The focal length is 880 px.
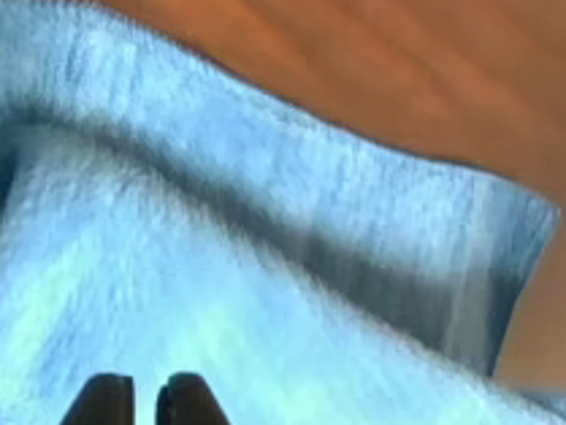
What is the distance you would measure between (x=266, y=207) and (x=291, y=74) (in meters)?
0.04

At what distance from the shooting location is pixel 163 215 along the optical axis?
0.20 meters

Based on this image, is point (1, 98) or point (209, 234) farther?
point (209, 234)

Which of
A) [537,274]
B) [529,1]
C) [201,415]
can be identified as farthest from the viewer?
[537,274]

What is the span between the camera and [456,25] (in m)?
0.34

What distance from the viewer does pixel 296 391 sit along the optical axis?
10.15 inches

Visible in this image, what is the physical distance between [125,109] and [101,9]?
2.5 centimetres

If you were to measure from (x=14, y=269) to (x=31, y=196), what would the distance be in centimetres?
1.5

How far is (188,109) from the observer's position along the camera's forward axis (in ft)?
0.72

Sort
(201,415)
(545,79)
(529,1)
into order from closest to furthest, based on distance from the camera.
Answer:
(201,415) → (529,1) → (545,79)

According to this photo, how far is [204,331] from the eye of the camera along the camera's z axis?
8.79 inches

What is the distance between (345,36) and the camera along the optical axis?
0.28 m

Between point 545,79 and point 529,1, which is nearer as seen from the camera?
point 529,1

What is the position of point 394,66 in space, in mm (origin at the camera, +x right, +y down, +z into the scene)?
(37, -50, 306)

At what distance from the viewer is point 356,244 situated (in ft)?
0.99

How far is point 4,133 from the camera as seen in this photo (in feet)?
0.57

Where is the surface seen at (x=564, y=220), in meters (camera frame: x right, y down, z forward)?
(0.143, 0.002, 0.488)

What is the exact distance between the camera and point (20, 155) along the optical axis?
0.577 ft

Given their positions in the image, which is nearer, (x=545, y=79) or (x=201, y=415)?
(x=201, y=415)

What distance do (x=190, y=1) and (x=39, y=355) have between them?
0.09m

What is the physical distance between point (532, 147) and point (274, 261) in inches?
8.84

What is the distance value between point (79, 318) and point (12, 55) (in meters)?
0.06

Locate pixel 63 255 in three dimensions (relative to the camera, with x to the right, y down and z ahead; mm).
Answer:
(-46, 9, 183)
